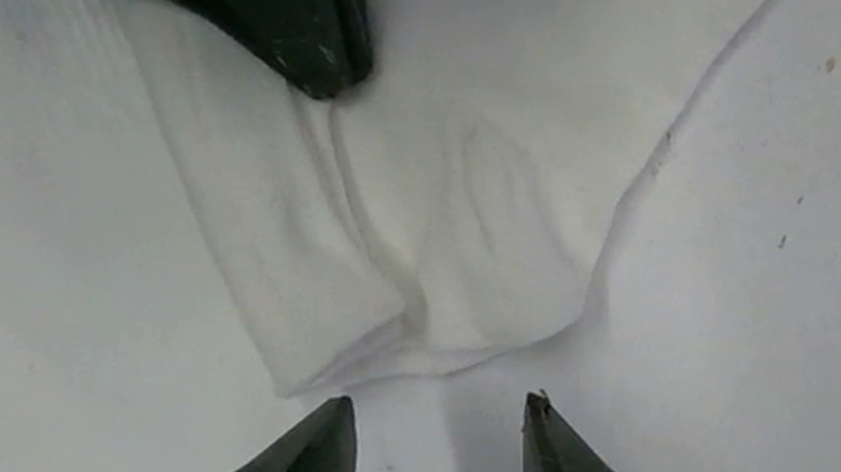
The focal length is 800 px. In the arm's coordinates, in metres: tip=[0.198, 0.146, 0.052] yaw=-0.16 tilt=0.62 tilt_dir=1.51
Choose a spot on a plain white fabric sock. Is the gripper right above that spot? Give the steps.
Plain white fabric sock: pixel (414, 223)
Going straight down, the gripper lands at: (457, 348)
Offset right in the image ≈ -0.011 m
Offset up in the image ≈ 0.031 m
Image right, in the arm's axes = (cos(yaw), sin(yaw)) = (cos(-0.16), sin(-0.16)) = (0.987, -0.159)
Image up, in the arm's axes = (-sin(yaw), cos(yaw)) = (0.159, 0.987)
Move = offset right × image right + offset up × image up = -0.011 × (0.987, -0.159) + 0.031 × (0.159, 0.987) = (-0.006, 0.032) m
New position = tip + move = (0.198, 0.146) + (-0.006, 0.032) = (0.192, 0.178) m
Length of the move = √((-0.006)² + 0.032²) = 0.033 m
Lined up (within 0.02 m)? 0.033 ≥ 0.02, so no
